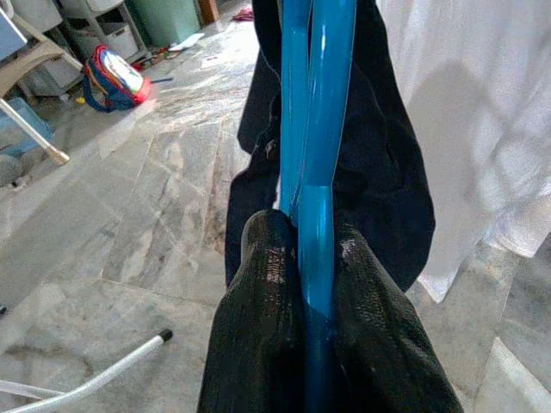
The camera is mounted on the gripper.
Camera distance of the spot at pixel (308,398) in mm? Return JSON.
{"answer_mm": 62}
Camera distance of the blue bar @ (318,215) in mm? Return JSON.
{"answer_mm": 71}
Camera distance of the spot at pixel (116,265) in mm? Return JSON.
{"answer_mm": 1086}
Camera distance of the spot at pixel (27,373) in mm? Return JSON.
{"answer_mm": 894}
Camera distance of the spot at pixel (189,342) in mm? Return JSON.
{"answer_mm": 875}
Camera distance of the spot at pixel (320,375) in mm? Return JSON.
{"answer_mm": 63}
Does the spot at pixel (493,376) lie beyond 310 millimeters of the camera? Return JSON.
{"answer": true}
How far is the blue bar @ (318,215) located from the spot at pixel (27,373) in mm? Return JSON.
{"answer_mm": 1133}
